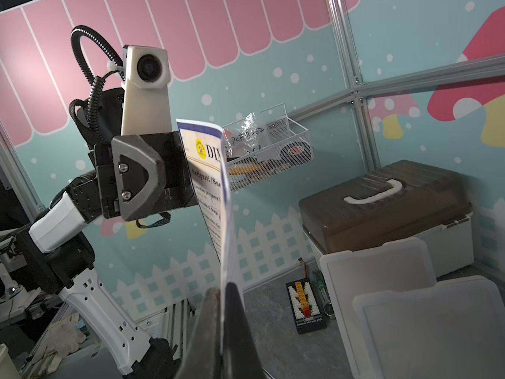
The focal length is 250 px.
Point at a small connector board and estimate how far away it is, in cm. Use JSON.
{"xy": [309, 321], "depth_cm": 57.2}
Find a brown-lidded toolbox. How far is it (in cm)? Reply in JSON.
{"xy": [380, 208], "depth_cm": 53.5}
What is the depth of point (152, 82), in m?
0.221
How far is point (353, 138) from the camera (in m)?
0.810
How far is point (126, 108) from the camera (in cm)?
22.1
